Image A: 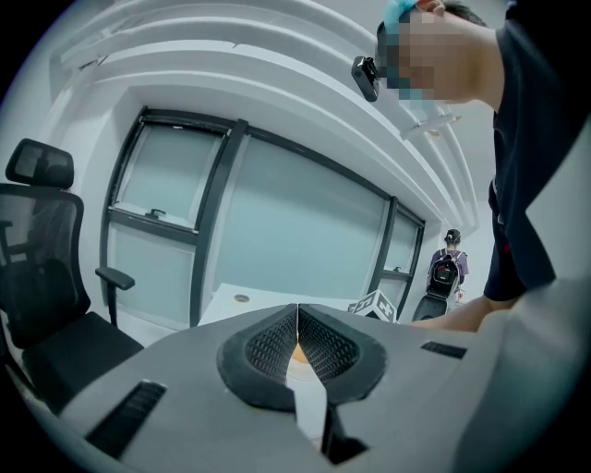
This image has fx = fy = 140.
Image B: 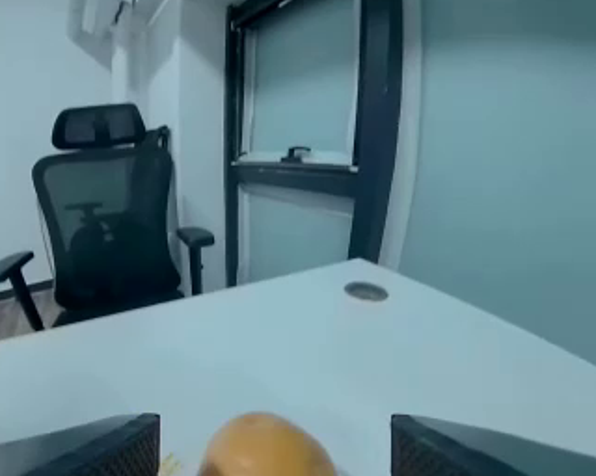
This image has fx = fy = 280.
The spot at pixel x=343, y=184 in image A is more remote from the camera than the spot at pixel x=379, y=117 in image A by 50 centimetres.
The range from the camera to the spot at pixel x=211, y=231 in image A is 87 centimetres.
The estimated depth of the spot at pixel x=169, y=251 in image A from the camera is 83 centimetres.
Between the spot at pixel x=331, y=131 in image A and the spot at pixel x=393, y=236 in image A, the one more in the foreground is the spot at pixel x=331, y=131 in image A.
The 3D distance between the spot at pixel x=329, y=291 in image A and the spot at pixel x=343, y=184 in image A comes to 106 centimetres.
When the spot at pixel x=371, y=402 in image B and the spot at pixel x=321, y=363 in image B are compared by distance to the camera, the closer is the spot at pixel x=371, y=402 in image B.
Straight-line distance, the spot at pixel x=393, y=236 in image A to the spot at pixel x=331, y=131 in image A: 146 centimetres.
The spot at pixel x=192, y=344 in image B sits 28 centimetres from the camera.
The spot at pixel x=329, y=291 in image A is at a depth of 132 centimetres.
